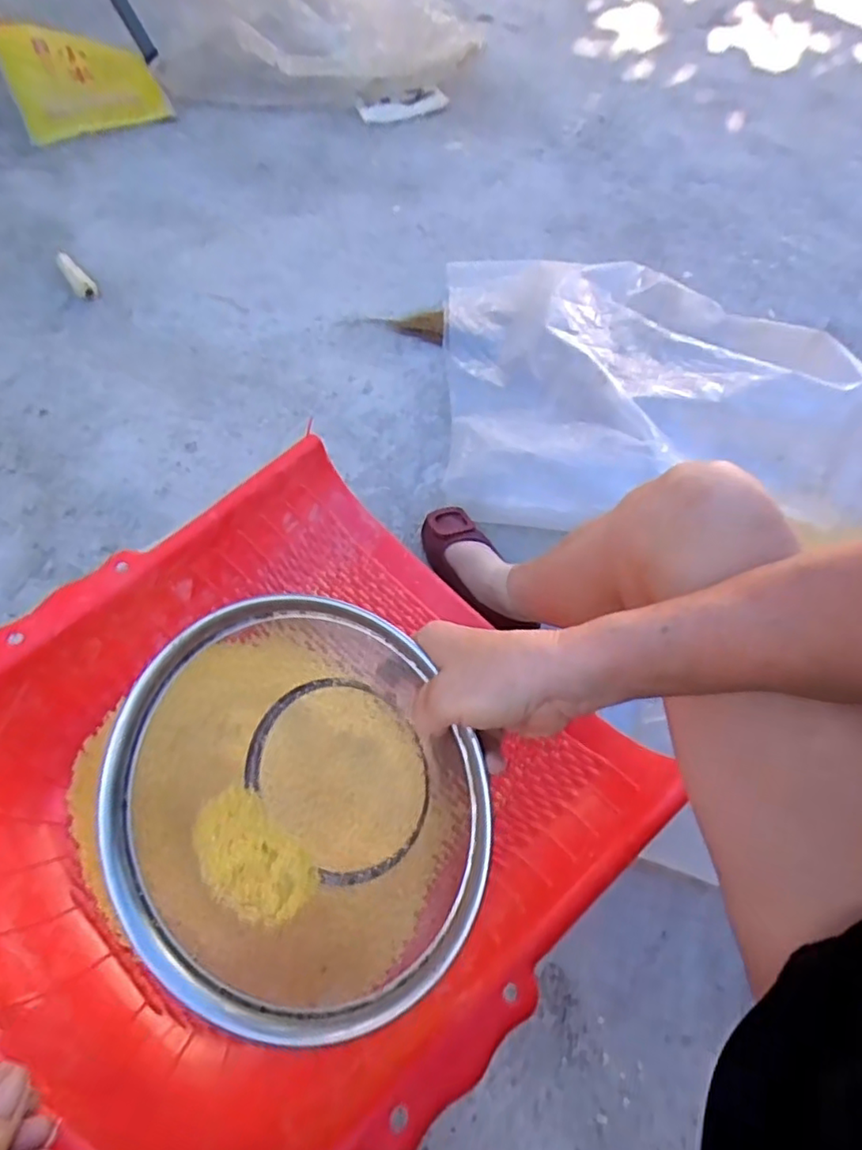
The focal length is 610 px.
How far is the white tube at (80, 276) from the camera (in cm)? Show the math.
Endpoints: (56, 255), (97, 298)
Actual size ≈ 9.9 cm
Size in the image = √((97 − 56)² + (298 − 255)²) = 59 px
Distance = focal length × actual size ÷ size in the image = 610 × 9.9 ÷ 59 = 102.4 cm
